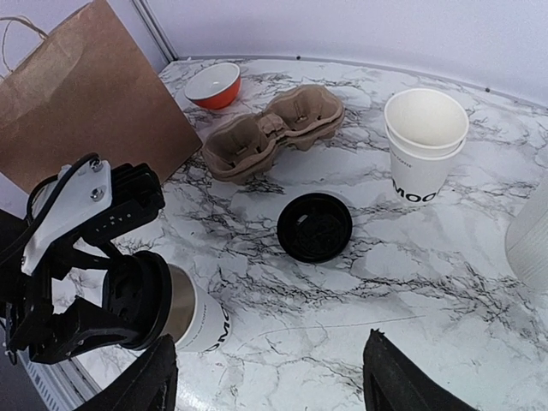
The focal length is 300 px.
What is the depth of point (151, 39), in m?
0.759
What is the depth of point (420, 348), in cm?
25.5
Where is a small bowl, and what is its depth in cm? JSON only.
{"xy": [217, 77], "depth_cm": 56.5}
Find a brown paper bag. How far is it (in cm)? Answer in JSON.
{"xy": [86, 93], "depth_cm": 32.6}
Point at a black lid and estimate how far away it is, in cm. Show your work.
Position in the image: (314, 223)
Edge pixels: (277, 227), (351, 227)
Size in the image = 351 - 277 = 74 px
Physical size ~ 8.8 cm
Distance from the camera = focal length * physical size / size in the image = 300 * 8.8 / 74 = 35.7 cm
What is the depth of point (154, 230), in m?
0.445
